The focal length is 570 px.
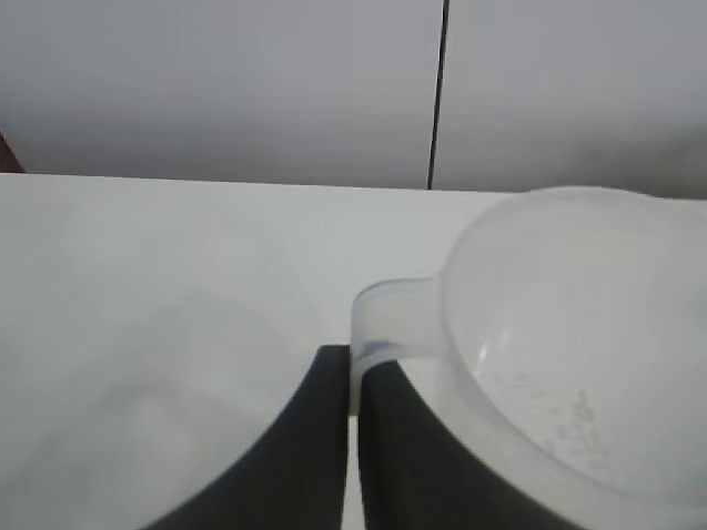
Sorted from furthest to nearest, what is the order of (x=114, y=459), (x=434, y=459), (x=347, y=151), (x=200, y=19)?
1. (x=347, y=151)
2. (x=200, y=19)
3. (x=114, y=459)
4. (x=434, y=459)

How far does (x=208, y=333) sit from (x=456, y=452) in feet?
0.99

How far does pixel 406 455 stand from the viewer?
0.08 metres

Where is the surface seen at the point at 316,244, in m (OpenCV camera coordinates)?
(-0.026, -0.015, 0.405)

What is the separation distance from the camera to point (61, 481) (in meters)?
0.31

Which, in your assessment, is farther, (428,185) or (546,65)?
(428,185)

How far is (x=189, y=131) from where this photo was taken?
1.649 ft

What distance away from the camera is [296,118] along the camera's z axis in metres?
0.48

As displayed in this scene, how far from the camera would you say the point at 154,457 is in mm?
312

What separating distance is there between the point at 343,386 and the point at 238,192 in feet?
1.19

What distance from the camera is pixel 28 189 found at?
1.495 feet

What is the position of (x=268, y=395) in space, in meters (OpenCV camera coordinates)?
(-0.049, 0.075, 0.332)

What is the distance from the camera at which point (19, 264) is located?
40.5 cm

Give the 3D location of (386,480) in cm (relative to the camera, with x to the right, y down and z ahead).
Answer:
(0.4, 2.7, 7.3)

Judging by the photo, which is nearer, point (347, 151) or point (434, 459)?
point (434, 459)

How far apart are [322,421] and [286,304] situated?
287 mm

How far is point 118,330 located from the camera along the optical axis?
365 mm

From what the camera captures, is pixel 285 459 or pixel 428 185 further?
pixel 428 185

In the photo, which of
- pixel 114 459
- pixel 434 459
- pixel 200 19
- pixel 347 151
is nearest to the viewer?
pixel 434 459

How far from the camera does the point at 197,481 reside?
0.30m

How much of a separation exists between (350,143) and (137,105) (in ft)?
0.60

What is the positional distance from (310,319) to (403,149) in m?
0.20

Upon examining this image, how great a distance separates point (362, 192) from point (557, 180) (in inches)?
7.49
